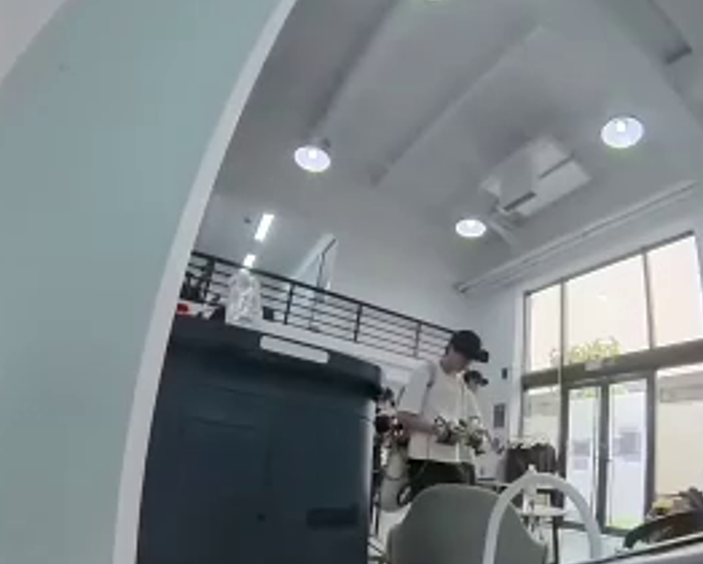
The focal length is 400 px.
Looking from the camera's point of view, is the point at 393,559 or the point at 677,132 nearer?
the point at 393,559

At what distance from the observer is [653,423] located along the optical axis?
4.159m

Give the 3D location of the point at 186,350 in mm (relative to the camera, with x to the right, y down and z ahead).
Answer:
(-285, 108, 688)

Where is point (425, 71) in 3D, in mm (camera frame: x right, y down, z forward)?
(799, -2578, 4825)

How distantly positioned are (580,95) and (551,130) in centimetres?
64.7

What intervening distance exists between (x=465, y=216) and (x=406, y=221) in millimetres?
1039

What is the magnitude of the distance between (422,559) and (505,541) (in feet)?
0.748

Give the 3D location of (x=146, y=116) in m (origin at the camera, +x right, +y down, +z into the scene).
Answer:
(-0.185, -0.153, 0.364)

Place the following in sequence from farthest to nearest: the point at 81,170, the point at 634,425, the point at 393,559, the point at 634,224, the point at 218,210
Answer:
the point at 218,210, the point at 634,224, the point at 634,425, the point at 393,559, the point at 81,170

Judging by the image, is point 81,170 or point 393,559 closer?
point 81,170

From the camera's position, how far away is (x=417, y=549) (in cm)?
88.5

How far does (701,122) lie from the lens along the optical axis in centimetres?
152.0

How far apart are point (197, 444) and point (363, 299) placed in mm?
6081

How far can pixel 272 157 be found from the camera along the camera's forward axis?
641.3cm

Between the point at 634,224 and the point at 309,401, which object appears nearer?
the point at 309,401

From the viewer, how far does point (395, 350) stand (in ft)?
21.973

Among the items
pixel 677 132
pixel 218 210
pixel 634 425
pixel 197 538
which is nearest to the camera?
pixel 197 538

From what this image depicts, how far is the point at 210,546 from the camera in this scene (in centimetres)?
58.0

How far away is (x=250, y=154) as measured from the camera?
6352 millimetres

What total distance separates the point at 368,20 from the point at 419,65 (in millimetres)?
783

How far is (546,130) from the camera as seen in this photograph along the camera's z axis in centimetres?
499.6

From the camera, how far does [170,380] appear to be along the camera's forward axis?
66.6 cm

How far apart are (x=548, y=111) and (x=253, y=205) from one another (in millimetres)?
4362
